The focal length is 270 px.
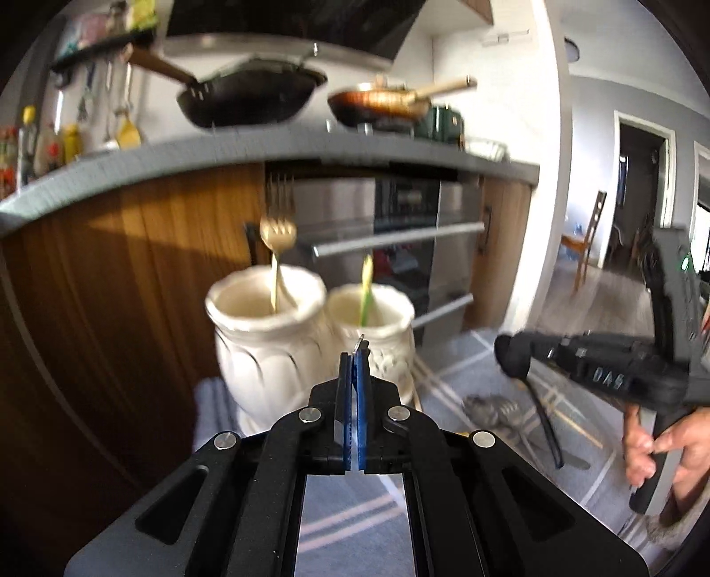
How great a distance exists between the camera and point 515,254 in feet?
3.19

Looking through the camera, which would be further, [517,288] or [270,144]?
[517,288]

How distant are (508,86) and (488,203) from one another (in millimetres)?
671

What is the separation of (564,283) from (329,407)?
8.389 ft

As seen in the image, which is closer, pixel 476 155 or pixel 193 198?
pixel 193 198

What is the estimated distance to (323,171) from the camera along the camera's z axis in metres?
0.46

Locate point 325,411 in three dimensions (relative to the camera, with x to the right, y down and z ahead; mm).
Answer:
(-10, 39, 84)

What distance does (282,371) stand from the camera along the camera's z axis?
6.54 inches

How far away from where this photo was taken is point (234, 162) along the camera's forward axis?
0.32 m

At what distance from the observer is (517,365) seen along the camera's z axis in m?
0.18

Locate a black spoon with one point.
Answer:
(547, 430)

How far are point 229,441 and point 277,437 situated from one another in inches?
0.58

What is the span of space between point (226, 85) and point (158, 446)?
2.439 ft

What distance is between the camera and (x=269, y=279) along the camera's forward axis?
213mm

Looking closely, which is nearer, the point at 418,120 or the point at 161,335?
the point at 161,335

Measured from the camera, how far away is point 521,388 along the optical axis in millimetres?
288

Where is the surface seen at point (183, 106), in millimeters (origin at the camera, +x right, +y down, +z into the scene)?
(-388, -424, 418)

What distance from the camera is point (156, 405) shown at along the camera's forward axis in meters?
0.37
